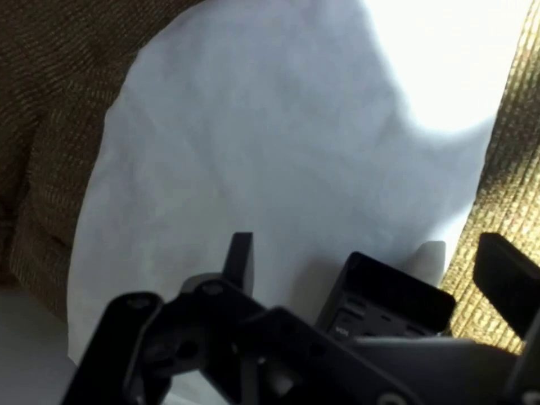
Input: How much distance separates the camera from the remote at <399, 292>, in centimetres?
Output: roughly 16.9 centimetres
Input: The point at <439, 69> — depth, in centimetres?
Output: roughly 19.0 centimetres
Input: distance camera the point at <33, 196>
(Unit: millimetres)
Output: roughly 261 millimetres
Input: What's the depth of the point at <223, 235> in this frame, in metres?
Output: roughly 0.207 metres
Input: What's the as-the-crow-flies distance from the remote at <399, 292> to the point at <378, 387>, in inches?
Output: roughly 4.1 inches
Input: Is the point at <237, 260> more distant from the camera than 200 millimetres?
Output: no
